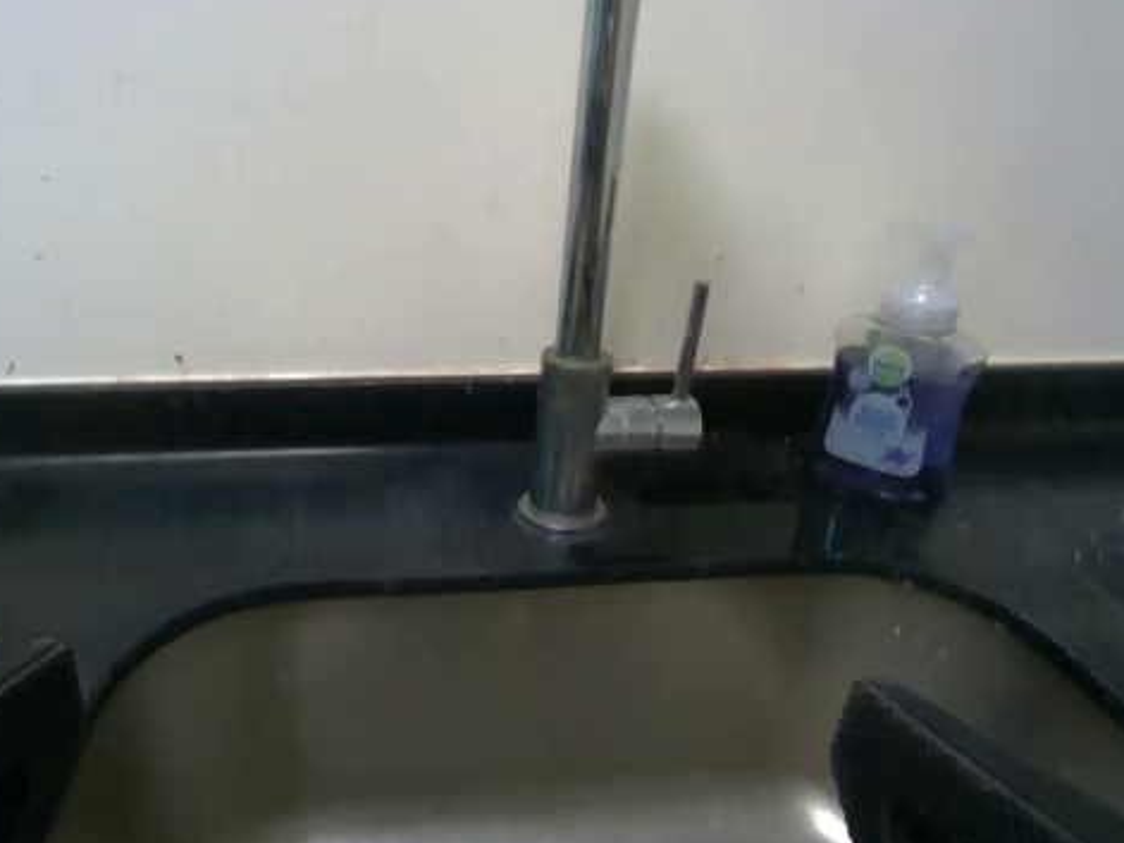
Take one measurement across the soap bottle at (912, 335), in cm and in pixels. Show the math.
Real size ≈ 15.9 cm
Edges: (884, 495), (932, 229)
Apparent size = sqrt((932 - 884)^2 + (495 - 229)^2) = 270 px
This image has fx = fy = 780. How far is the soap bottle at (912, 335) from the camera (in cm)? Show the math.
Distance = focal length * real size / apparent size = 780 * 15.9 / 270 = 45.9 cm
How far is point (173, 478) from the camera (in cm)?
46.2
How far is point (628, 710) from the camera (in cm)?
42.2
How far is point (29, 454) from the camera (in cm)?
47.7
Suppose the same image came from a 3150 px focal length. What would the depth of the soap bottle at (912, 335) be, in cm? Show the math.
Distance = focal length * real size / apparent size = 3150 * 15.9 / 270 = 185.5 cm
